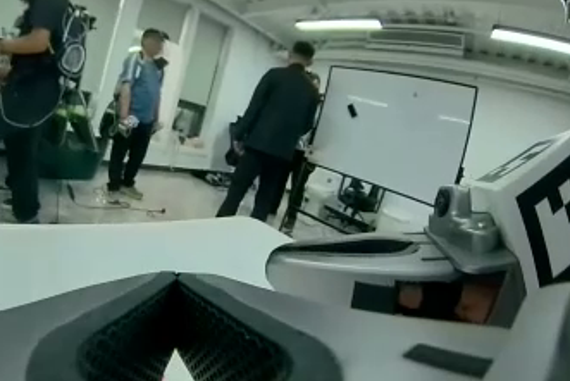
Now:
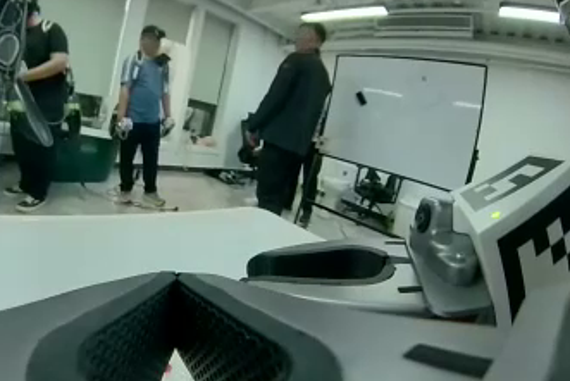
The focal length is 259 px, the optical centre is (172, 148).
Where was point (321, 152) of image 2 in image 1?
[309, 161]
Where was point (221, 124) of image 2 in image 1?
[209, 126]
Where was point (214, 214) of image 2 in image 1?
[208, 224]
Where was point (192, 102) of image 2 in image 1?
[181, 102]
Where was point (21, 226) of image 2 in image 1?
[20, 230]
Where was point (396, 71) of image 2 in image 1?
[388, 86]
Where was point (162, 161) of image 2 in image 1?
[149, 160]
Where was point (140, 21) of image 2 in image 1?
[134, 18]
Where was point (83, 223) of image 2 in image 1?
[78, 233]
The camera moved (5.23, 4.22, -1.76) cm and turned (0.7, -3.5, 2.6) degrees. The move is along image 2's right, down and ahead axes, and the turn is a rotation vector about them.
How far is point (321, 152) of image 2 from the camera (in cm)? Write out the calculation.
Same point in image 1: (309, 161)
Lens distortion: too large to triangulate
Depth by eye ≈ 206.7 cm
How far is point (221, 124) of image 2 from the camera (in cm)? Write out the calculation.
Same point in image 1: (209, 126)
Lens distortion: small
Without the rotation = (209, 126) rotated by (-0.7, 3.5, -2.6) degrees = (224, 127)
Shift in x = 224 - 221 = 3 px, too small to triangulate
Depth by eye ≈ 434.7 cm
